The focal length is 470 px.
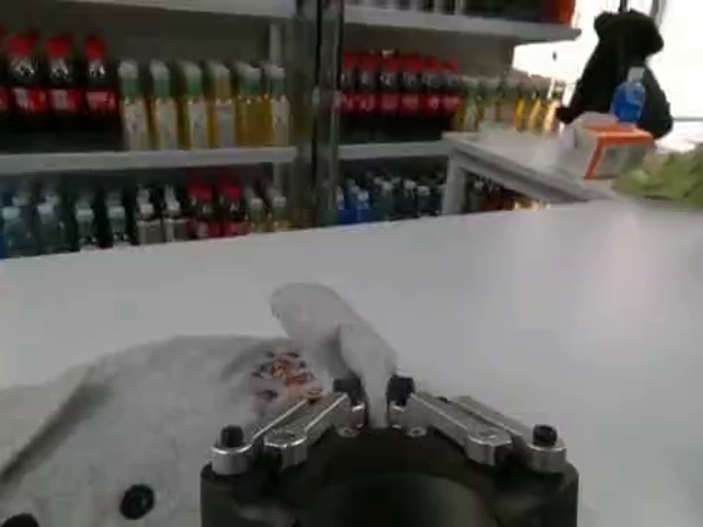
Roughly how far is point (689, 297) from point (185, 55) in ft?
4.607

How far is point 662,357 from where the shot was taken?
0.397 metres

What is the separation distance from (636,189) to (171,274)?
82.3cm

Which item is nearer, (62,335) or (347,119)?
(62,335)

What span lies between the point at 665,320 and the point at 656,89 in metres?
1.148

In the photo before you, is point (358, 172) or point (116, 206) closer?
point (116, 206)

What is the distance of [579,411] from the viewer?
0.328 m

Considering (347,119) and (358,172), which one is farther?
(358,172)

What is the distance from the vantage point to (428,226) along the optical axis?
0.622 m

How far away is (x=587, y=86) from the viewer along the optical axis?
1.350 m

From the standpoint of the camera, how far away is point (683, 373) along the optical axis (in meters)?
0.378

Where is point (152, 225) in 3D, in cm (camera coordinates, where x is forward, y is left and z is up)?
(121.7, 51.6, 9.8)

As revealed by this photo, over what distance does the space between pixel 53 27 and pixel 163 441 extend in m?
1.385

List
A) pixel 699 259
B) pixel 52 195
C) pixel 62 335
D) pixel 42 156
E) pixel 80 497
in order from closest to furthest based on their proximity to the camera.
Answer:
1. pixel 80 497
2. pixel 62 335
3. pixel 699 259
4. pixel 42 156
5. pixel 52 195

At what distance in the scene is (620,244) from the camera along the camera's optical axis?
631 millimetres

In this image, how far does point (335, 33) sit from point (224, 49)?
0.508 m

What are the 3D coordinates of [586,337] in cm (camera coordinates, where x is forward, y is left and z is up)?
(41.5, -20.6, -6.5)

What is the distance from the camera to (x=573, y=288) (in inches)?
19.71

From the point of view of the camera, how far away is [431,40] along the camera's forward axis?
1.685 meters

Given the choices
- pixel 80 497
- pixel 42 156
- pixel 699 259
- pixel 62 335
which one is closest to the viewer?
pixel 80 497

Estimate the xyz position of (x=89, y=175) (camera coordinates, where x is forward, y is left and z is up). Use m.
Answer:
(1.326, 0.744, 0.250)

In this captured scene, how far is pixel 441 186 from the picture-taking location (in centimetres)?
158.4

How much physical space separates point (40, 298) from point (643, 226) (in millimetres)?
772
